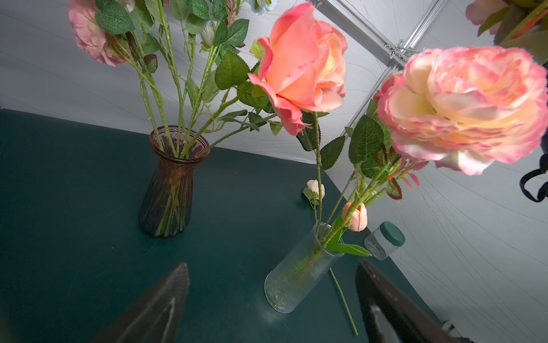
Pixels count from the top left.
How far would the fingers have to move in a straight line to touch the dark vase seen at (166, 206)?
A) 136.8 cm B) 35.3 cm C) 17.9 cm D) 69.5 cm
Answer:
B)
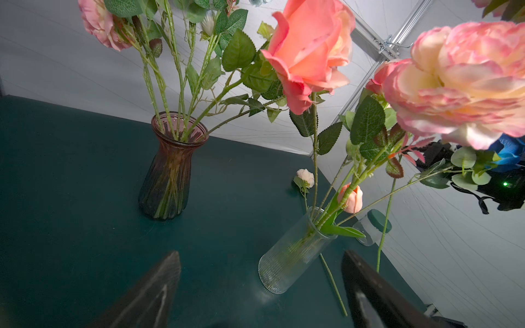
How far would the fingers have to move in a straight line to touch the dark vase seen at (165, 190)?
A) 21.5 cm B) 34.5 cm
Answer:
B)
